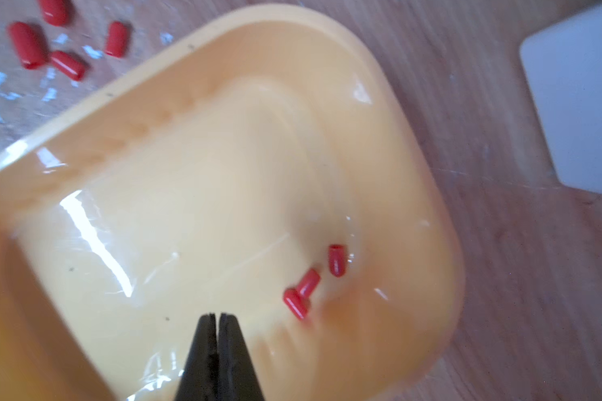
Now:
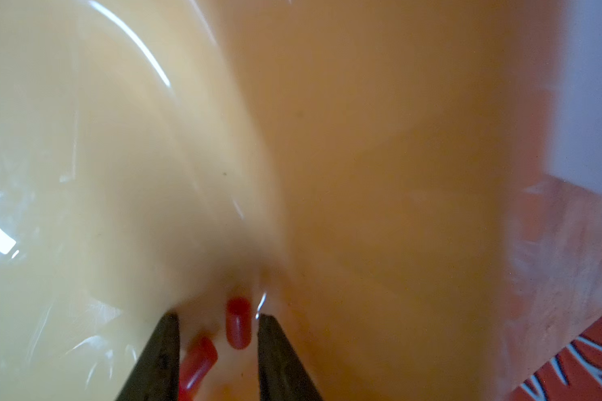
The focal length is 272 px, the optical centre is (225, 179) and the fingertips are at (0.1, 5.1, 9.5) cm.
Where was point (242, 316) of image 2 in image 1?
[338, 255]
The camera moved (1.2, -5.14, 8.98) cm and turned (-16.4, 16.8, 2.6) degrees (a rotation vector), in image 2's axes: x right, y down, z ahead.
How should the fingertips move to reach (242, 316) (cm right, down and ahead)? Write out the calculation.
Same point in image 1: (338, 255)
Lens distortion: small
Without the rotation = (338, 255) rotated by (16.4, -16.8, -2.6) degrees = (251, 169)
Shift in y = 169 - 316 = -147 px
Pixels from centre = 169 - 179 = -10 px
Depth = (focal length * move down - pixels from centre * move ahead) / shift = (272 * (-5.14) - (-10) * 8.98) / (-147) = (-1398.08 - (-89.8)) / (-147) = -1308.28 / (-147) = 8.9 cm
Right of the camera ≈ 0.6 cm
Down from the camera ≈ 4.2 cm
From the fingertips = (right, down, depth) - fingertips = (0.6, 4.2, 8.9) - (0.1, 5.1, 9.5) = (0.5, -0.9, -0.6) cm
Would the fingertips close on that exact spot? maybe
